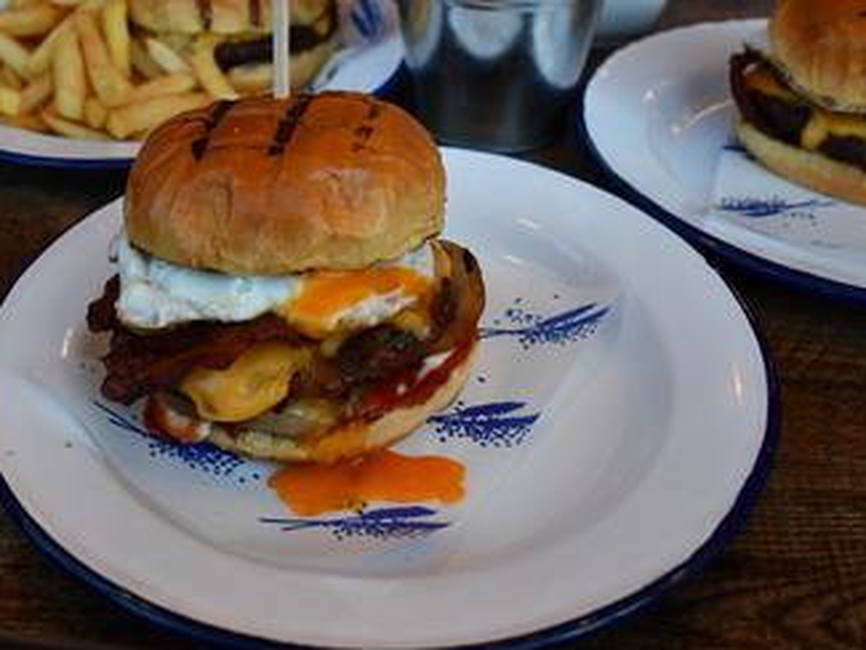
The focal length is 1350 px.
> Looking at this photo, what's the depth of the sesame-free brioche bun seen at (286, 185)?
42.4 cm
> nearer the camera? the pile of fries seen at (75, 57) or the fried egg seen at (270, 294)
the fried egg
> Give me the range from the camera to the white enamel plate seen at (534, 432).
45.1 cm
